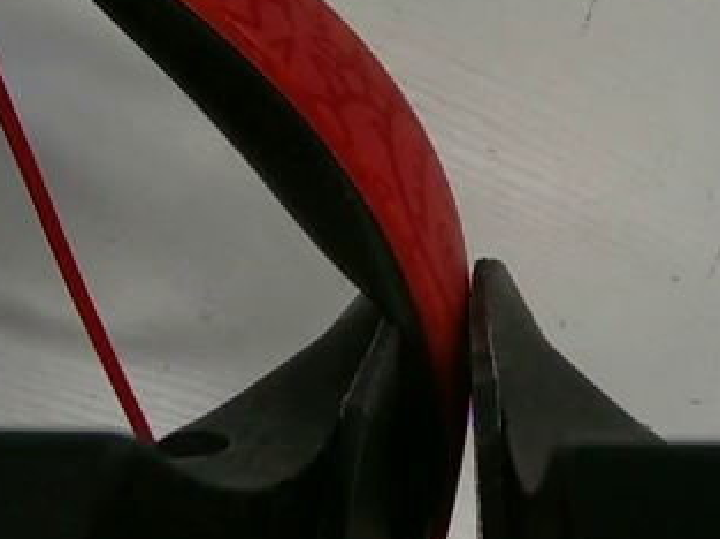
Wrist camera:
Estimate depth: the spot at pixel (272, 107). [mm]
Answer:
106
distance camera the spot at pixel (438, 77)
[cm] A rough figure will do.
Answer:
31
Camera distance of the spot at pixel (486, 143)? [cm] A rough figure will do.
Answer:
32
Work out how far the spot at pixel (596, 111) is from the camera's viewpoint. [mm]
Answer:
319
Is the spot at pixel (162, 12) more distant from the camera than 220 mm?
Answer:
No
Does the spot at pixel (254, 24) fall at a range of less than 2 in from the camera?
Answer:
No
